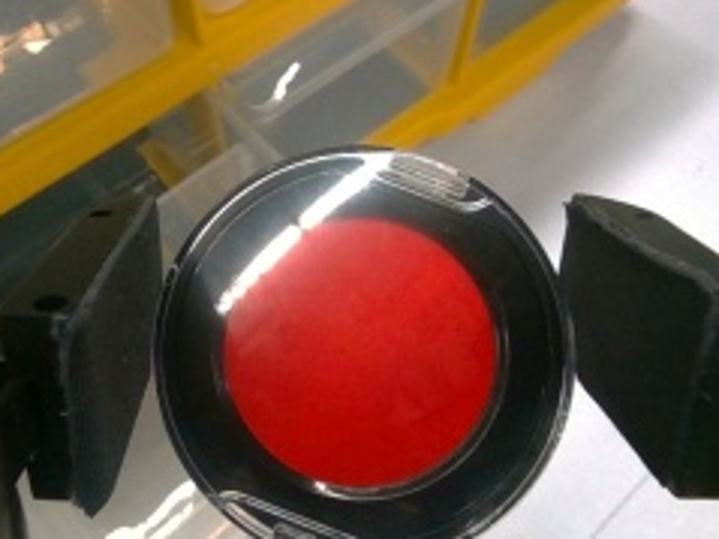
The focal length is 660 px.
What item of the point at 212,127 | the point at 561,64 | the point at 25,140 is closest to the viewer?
the point at 25,140

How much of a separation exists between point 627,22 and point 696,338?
0.331 m

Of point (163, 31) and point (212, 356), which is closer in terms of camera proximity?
point (212, 356)

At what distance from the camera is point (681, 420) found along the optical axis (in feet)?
0.267

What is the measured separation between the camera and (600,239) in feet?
0.325

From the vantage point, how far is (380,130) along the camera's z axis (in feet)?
0.927

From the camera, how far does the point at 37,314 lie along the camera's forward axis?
69mm

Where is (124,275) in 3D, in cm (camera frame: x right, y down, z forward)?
(-3.1, 0.1, 8.6)

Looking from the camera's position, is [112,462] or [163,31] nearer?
[112,462]

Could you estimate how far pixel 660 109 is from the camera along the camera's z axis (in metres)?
0.332

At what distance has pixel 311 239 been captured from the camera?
9.1 centimetres

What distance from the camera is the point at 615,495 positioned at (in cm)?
24.0

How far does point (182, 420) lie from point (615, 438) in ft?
0.687

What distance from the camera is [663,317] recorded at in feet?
0.281

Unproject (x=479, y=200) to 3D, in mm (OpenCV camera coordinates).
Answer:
(17, -10, 94)

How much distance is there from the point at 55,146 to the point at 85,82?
17 millimetres

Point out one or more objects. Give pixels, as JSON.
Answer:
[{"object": "clear case", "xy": [365, 353]}]

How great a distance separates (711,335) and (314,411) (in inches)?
1.92
